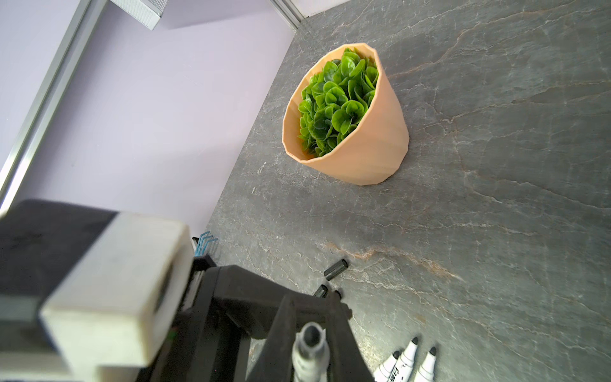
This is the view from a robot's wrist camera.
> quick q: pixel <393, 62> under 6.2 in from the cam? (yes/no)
no
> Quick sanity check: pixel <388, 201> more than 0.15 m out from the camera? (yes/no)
yes
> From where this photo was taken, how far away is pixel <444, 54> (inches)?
I'd estimate 11.5 in.
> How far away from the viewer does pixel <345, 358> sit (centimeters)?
That's 6.0 cm.
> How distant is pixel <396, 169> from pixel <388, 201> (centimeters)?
Around 4.1 cm, point to point.
